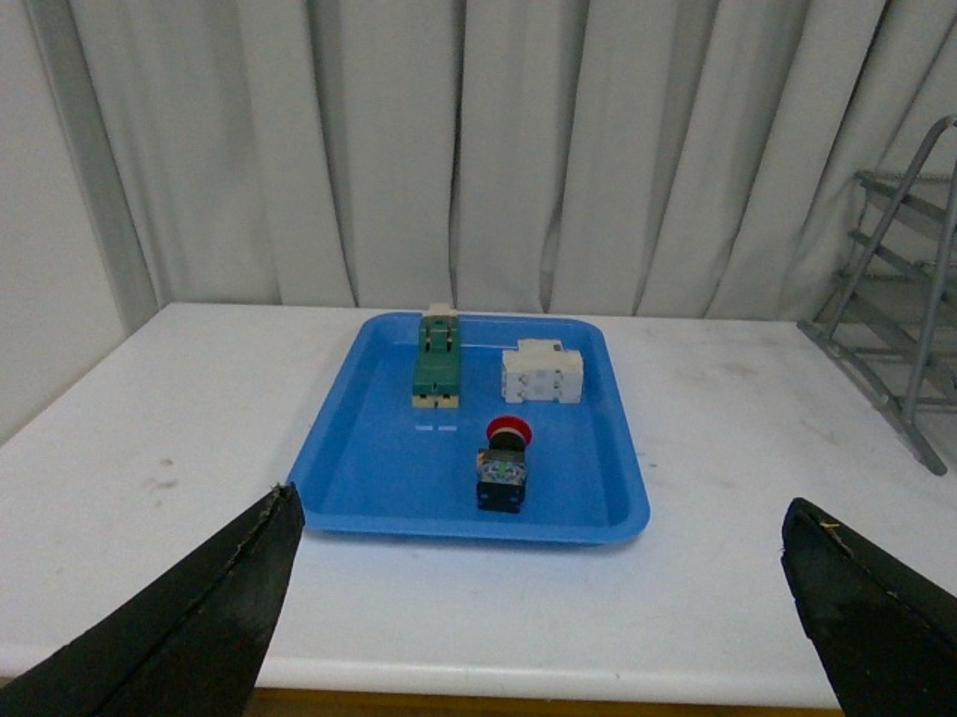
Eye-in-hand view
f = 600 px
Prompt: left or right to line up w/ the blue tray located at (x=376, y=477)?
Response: Left.

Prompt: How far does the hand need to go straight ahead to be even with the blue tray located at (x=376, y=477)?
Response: 299 millimetres.

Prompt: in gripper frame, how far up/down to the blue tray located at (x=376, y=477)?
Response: 251 millimetres down.

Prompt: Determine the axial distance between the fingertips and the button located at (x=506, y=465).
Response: 278 millimetres.

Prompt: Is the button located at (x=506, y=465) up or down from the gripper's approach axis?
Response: Down.

